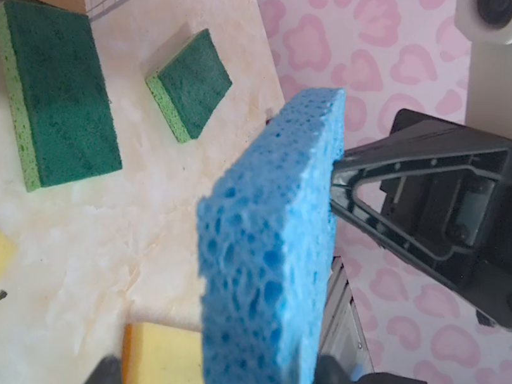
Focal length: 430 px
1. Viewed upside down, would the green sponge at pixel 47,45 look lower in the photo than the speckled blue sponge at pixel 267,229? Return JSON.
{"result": "yes"}
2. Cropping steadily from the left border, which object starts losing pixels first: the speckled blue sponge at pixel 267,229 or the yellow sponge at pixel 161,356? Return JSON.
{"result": "the yellow sponge"}
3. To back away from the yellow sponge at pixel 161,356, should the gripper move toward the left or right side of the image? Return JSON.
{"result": "right"}
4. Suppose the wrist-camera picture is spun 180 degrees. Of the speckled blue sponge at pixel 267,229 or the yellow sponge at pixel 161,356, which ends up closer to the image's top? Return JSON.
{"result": "the yellow sponge"}
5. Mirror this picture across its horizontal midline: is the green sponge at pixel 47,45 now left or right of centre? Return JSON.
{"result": "left"}
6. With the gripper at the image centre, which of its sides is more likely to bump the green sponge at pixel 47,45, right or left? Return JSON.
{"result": "left"}
